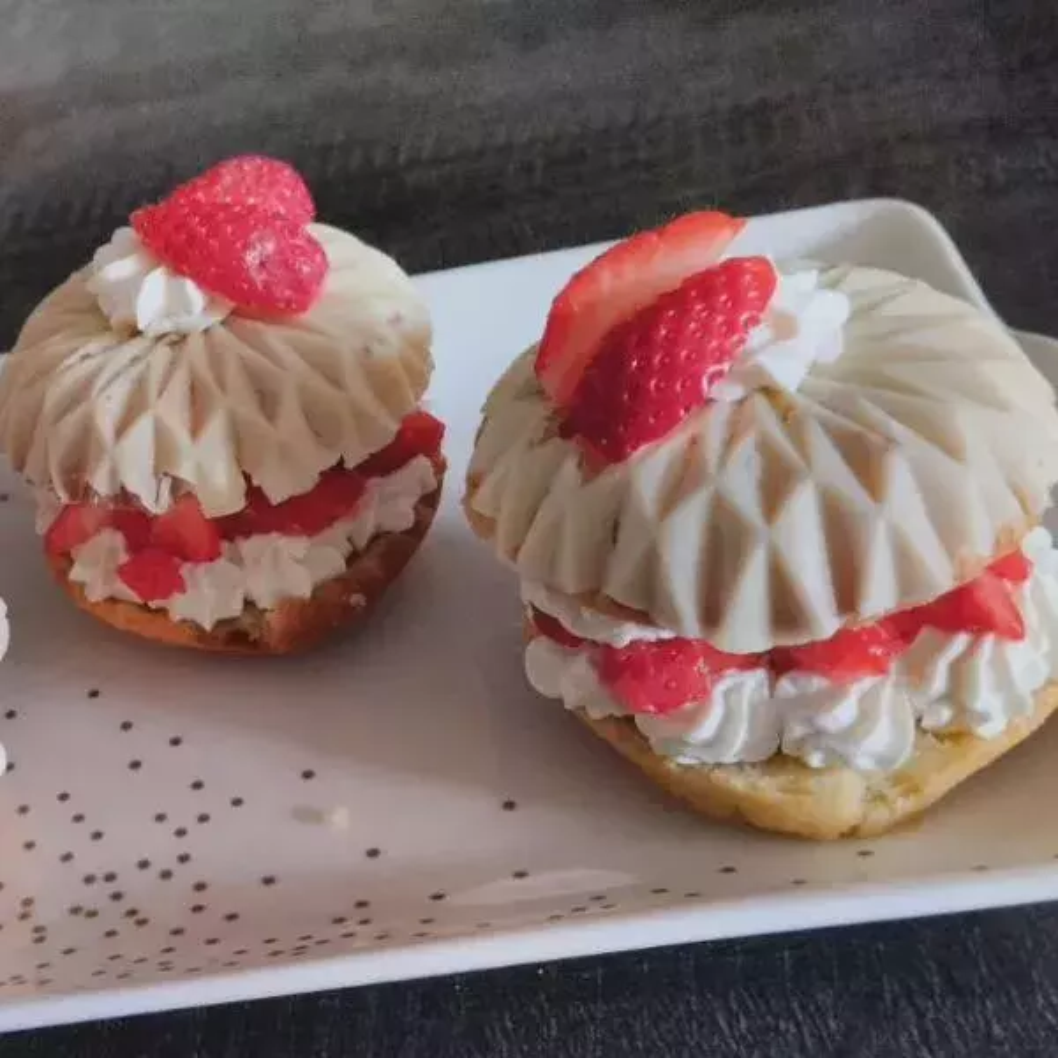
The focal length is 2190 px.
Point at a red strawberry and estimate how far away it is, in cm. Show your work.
Location: (667, 358)
Endpoints: (582, 439), (767, 261)
Size in pixels = √((767 - 582)² + (439 - 261)²) = 257 px
Physical size ≈ 3.1 cm
Distance from the camera = focal length · physical size / size in pixels = 2190 · 3.1 / 257 = 26.4 cm
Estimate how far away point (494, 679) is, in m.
0.316
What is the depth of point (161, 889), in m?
0.295
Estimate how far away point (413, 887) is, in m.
0.289
